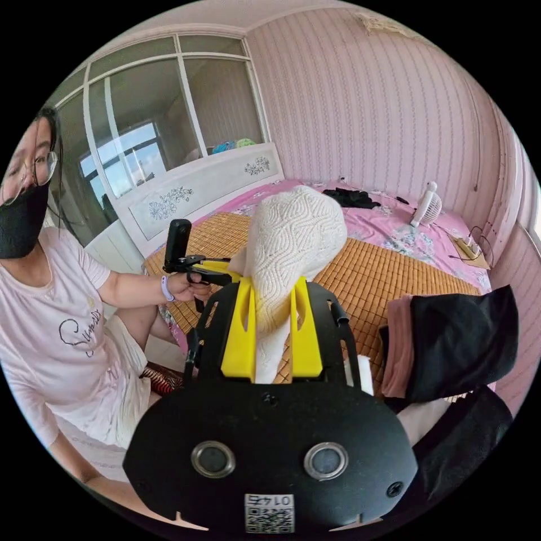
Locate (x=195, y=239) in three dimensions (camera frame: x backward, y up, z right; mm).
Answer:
(-1226, 297, -636)

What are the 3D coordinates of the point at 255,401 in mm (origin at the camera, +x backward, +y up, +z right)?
(-43, -42, -5)

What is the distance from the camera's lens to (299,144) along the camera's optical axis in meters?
1.685

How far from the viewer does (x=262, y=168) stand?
1.860 meters

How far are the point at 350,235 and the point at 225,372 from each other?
102.8 cm

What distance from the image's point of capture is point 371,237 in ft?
2.812

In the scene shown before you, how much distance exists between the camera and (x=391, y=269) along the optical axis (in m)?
0.652

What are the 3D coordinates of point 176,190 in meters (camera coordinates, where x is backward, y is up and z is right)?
(-1.241, 0.811, -0.914)

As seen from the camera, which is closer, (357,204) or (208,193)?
(357,204)

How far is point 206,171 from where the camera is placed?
1.387m

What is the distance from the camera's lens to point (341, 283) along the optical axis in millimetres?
663

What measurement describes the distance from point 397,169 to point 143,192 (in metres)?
2.623

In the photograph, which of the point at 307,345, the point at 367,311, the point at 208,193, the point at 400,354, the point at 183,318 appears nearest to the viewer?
the point at 307,345

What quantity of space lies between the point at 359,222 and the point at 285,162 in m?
1.657

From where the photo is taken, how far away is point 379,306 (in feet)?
1.782

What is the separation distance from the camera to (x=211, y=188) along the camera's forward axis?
1492mm

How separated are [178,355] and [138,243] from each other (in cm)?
107.5

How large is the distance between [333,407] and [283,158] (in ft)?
8.519

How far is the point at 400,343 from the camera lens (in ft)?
1.093

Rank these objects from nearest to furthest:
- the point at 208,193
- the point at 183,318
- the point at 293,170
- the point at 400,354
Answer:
1. the point at 400,354
2. the point at 183,318
3. the point at 208,193
4. the point at 293,170

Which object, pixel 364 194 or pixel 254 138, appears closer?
pixel 364 194

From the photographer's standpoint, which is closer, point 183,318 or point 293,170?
point 183,318

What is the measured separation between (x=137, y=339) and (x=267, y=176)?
2.250 m
